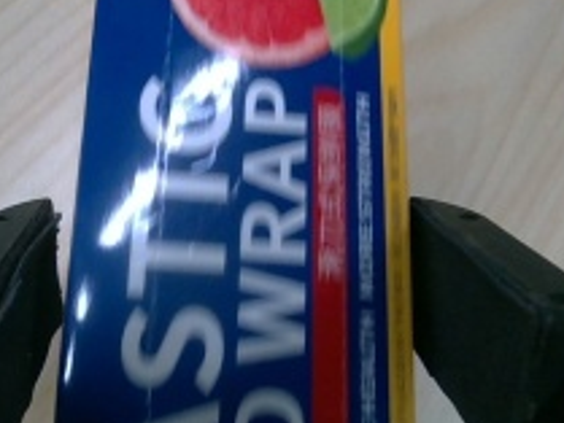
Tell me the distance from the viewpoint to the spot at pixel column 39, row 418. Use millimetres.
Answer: 102
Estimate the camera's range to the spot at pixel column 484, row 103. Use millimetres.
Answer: 166
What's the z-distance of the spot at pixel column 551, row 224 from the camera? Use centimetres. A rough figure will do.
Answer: 16
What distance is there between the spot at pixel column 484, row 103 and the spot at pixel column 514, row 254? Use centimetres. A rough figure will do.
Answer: 9
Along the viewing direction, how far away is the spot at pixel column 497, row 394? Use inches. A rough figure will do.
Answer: 3
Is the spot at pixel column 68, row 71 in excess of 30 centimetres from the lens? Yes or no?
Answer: no
